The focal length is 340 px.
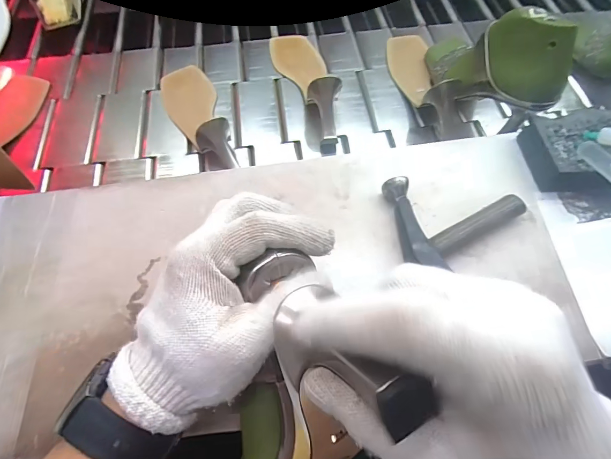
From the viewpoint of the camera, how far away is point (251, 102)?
497 millimetres

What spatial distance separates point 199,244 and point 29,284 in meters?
0.23

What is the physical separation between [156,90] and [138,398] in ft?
1.50

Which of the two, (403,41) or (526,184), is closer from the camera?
(526,184)

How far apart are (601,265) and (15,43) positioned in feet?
2.86

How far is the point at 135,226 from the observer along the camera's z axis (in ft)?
1.13

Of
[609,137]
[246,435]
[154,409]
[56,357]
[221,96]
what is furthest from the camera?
[221,96]

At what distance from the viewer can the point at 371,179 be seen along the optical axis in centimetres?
37.3

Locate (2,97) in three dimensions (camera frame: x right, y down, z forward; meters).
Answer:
(-0.419, -0.182, 0.475)

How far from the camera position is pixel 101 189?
369 millimetres

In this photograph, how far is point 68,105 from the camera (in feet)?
1.62

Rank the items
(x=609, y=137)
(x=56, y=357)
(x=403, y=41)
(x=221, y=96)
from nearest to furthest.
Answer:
(x=56, y=357) → (x=609, y=137) → (x=221, y=96) → (x=403, y=41)

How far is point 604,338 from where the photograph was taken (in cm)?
29.9

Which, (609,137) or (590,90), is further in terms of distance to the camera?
(590,90)

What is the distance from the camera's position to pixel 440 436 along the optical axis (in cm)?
13.4

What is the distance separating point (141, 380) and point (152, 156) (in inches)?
13.33

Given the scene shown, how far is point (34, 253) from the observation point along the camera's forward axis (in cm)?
33.2

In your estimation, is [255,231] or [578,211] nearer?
[255,231]

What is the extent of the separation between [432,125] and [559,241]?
0.734 ft

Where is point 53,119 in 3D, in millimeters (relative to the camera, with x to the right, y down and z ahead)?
(-352, -153, 481)

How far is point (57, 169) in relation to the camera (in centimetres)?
44.4

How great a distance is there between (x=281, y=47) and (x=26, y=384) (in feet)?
1.74

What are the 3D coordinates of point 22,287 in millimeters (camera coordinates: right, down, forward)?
(-259, 53, 314)
